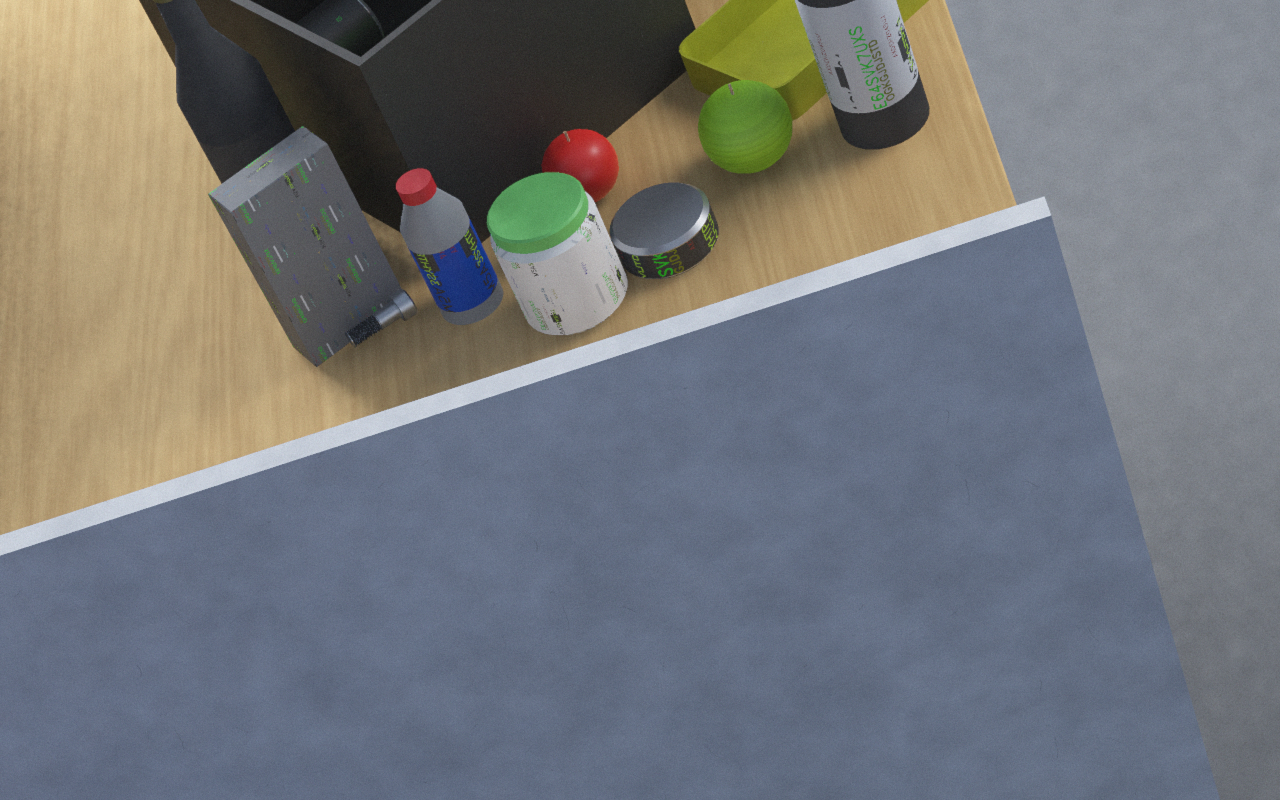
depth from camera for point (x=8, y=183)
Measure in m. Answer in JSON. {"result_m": 2.68}
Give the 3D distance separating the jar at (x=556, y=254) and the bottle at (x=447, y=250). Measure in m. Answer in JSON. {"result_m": 0.11}
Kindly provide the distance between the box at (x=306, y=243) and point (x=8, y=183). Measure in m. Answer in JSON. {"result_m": 0.52}
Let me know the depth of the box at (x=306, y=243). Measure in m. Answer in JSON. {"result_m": 2.28}
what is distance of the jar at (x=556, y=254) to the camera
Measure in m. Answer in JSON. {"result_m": 2.21}
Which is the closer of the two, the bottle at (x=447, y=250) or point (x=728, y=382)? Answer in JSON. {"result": "point (x=728, y=382)"}
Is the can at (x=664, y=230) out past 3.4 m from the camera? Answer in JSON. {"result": false}
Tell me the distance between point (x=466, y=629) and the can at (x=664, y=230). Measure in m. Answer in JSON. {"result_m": 0.42}
